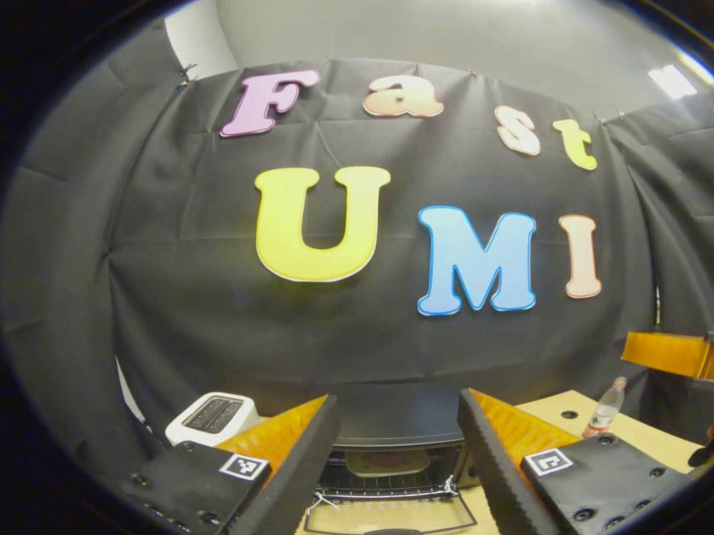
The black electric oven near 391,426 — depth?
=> around 14.0 inches
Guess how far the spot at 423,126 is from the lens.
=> around 26.5 inches
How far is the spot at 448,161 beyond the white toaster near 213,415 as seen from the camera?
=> around 10.4 inches
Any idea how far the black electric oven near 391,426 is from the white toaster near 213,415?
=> around 13.8 inches
